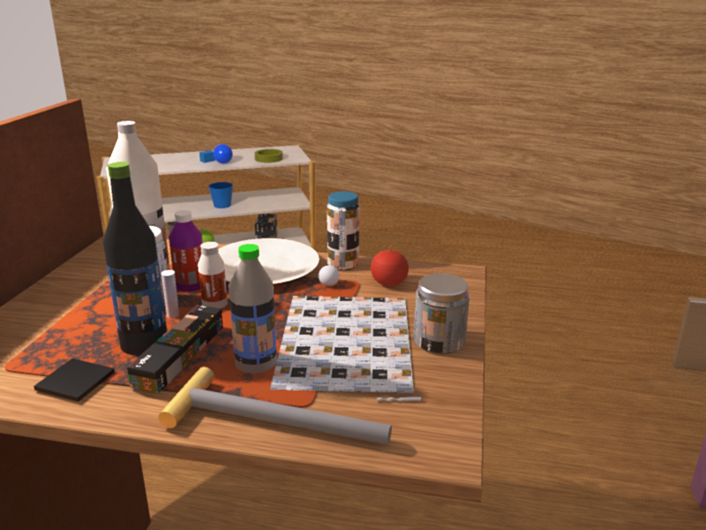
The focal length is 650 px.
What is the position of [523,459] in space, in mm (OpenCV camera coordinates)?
(563, 642, 2147)

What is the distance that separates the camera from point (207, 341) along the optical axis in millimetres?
1067

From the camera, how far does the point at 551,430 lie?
2.28 meters

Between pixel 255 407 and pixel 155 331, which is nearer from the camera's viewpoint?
pixel 255 407

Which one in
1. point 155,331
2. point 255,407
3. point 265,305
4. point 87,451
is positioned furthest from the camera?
point 87,451

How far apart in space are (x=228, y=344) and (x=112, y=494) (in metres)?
0.85

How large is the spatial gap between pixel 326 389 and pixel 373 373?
8.4 cm

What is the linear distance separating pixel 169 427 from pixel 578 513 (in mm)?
1499

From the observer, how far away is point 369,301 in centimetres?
120.5

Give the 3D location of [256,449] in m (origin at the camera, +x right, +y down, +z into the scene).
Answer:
(-0.125, 0.238, 0.840)

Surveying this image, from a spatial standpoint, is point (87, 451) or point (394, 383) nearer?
point (394, 383)

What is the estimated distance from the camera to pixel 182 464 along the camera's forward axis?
211.7 centimetres

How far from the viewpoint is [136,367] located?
936 millimetres

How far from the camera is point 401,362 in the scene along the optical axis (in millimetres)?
1020

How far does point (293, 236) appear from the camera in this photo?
100.41 inches

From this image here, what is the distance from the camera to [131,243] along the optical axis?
0.96 m

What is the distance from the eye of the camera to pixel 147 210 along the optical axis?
1176 millimetres

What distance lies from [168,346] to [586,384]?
6.500ft

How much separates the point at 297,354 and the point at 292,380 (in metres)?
0.07

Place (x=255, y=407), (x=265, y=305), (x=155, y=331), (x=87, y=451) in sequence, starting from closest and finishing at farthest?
(x=255, y=407)
(x=265, y=305)
(x=155, y=331)
(x=87, y=451)

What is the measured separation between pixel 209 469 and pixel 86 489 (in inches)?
23.44

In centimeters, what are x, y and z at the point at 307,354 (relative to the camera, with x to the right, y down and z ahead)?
(-7.3, 14.3, 103.9)
